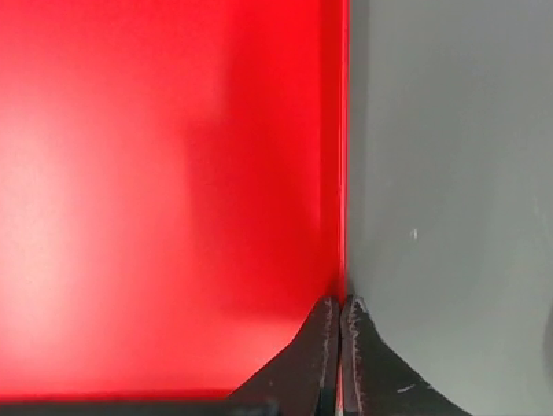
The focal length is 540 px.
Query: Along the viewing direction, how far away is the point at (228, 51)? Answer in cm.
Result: It's 12.5 cm away.
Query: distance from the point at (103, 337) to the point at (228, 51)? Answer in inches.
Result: About 3.3 in.
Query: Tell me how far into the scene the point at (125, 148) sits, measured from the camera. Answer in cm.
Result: Roughly 13.3 cm from the viewpoint.
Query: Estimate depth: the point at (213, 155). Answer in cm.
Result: I'd say 13.2 cm.
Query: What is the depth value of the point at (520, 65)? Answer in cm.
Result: Estimated at 12.4 cm.
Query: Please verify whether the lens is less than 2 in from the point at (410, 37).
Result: No
